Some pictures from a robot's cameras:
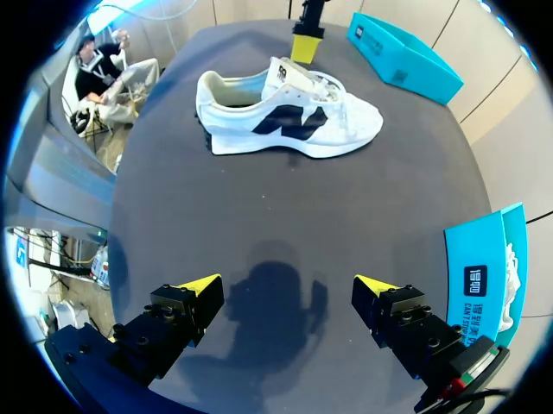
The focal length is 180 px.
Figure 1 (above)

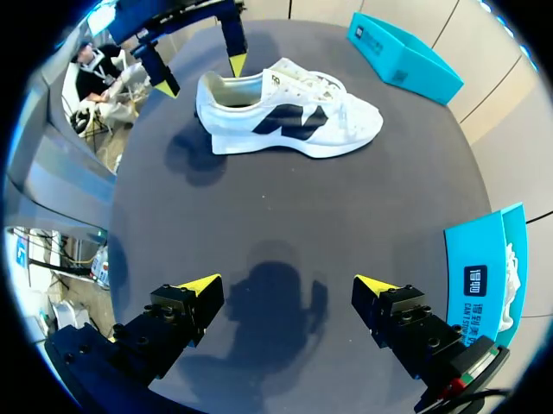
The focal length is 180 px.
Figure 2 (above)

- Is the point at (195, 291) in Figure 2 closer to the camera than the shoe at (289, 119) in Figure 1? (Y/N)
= Y.
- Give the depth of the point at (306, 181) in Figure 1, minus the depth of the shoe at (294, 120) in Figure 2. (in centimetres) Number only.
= 5.0
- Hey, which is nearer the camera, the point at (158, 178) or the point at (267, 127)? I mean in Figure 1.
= point at (267, 127)
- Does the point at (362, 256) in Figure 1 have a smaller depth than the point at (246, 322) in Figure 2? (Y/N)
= N.
